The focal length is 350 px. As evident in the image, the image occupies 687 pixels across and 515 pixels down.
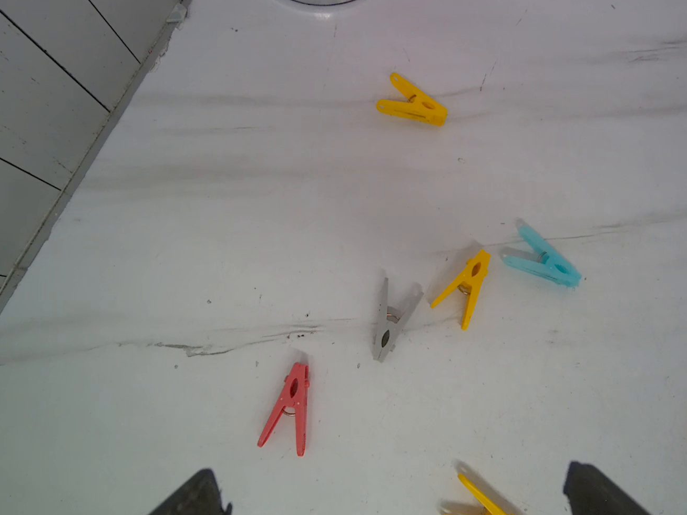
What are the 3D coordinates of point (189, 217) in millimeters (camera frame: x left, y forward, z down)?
(115, 285, -28)

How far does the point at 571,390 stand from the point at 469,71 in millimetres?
253

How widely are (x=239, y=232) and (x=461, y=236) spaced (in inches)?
6.65

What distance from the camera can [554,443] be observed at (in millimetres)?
225

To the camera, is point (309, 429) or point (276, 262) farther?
point (276, 262)

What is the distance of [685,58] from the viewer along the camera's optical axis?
289mm

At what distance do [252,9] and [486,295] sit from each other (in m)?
0.30

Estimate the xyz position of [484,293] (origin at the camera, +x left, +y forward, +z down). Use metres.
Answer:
(-0.106, 0.253, 0.025)

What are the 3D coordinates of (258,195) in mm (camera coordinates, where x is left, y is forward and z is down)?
(63, 285, -44)

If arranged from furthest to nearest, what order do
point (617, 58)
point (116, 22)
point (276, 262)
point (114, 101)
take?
1. point (114, 101)
2. point (116, 22)
3. point (617, 58)
4. point (276, 262)

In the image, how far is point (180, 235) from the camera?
11.11 inches

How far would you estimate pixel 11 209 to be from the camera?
0.32 m

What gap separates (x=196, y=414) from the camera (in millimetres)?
249

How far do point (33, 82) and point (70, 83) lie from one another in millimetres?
26

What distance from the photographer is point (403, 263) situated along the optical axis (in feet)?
0.86

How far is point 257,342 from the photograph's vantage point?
0.26m

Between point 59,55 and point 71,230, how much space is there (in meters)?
0.13

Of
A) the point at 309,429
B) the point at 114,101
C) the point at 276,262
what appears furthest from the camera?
the point at 114,101

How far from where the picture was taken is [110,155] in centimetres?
30.2

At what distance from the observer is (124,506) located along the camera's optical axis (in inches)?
9.41

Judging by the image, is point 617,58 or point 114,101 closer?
point 617,58

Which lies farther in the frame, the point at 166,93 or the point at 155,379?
the point at 166,93

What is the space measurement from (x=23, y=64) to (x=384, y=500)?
0.39 metres
